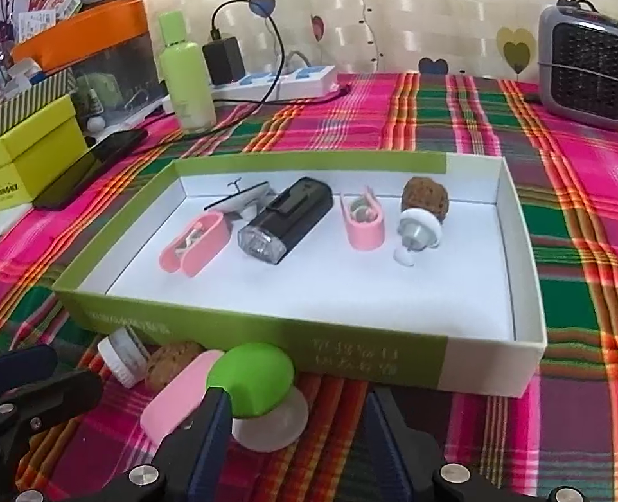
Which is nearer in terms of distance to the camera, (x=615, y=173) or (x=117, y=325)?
(x=117, y=325)

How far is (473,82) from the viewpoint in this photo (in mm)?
479

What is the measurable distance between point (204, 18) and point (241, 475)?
2.271 ft

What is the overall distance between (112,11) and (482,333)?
2.169ft

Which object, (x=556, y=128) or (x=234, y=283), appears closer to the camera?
(x=234, y=283)

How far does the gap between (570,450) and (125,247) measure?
0.27 metres

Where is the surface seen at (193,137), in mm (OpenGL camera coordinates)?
(-133, 135, -435)

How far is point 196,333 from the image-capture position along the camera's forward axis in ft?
0.55

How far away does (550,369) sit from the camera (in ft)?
0.48

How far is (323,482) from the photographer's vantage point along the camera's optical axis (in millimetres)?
127

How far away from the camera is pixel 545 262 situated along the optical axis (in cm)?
19.6

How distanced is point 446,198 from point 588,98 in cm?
28.7

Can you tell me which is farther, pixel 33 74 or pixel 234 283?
pixel 33 74

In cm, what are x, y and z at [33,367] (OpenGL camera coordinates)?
(-13.9, -5.5, -15.8)

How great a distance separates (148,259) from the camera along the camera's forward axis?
0.25 meters

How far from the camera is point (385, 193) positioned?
0.845ft

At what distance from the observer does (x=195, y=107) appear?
42.6cm

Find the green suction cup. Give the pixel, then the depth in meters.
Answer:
(253, 383), 0.126 meters
